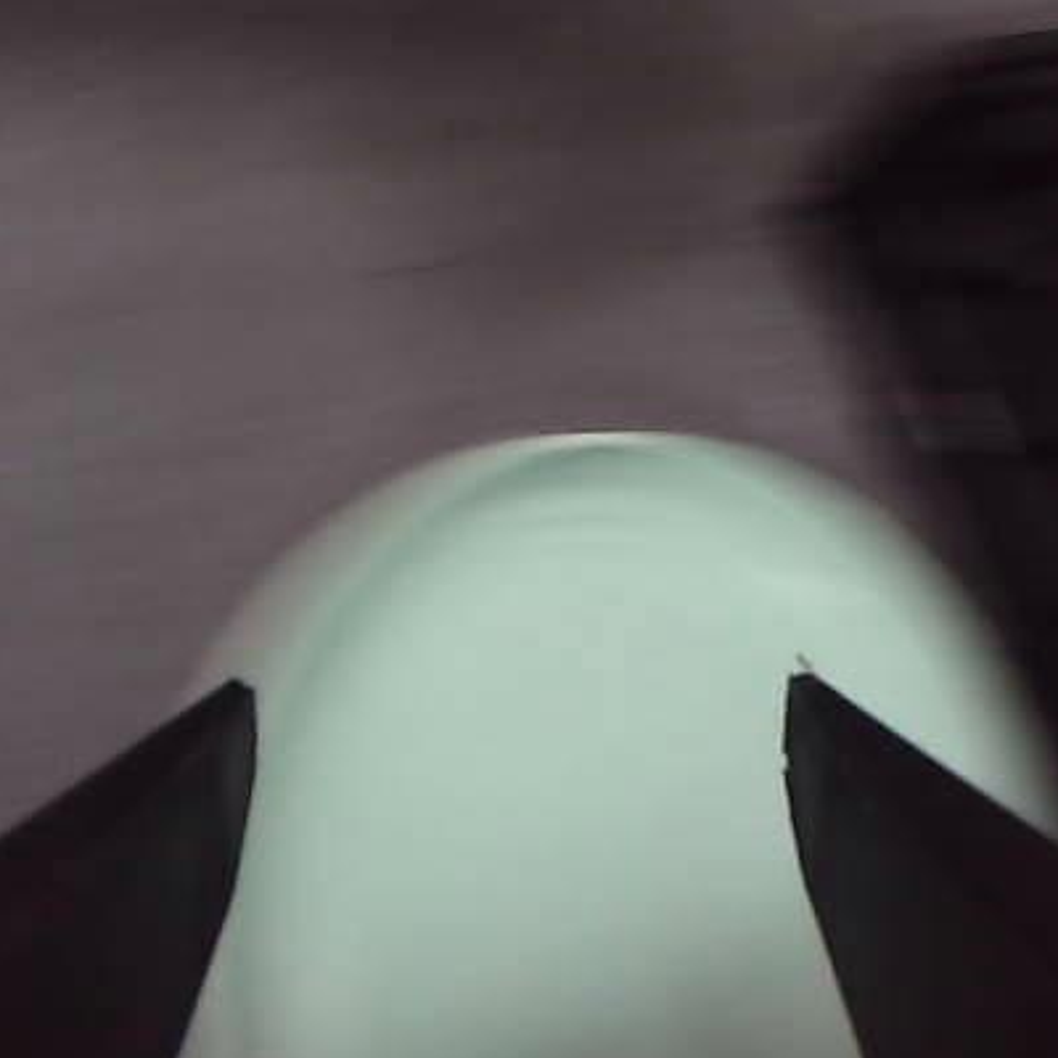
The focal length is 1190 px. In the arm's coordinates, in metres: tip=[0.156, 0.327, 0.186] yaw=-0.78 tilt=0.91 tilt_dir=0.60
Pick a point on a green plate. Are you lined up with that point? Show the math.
Green plate: at (607, 757)
Where the gripper would land if lowered vertically: (331, 919)
Offset right in the image: about 0.062 m
Offset up in the image: about 0.039 m
Image right, in the arm's axes = (cos(yaw), sin(yaw)) = (cos(-0.78), sin(-0.78)) = (0.711, -0.703)
Image up, in the arm's axes = (-sin(yaw), cos(yaw)) = (0.703, 0.711)
Move = offset right * image right + offset up * image up = 0.062 * (0.711, -0.703) + 0.039 * (0.703, 0.711) = (0.071, -0.016) m
Target = tip + move = (0.156, 0.327) + (0.071, -0.016) = (0.227, 0.311) m
Length of the move = sqrt(0.071^2 + (-0.016)^2) = 0.073 m
Lined up (within 0.02 m)? 0.073 >= 0.02, so no
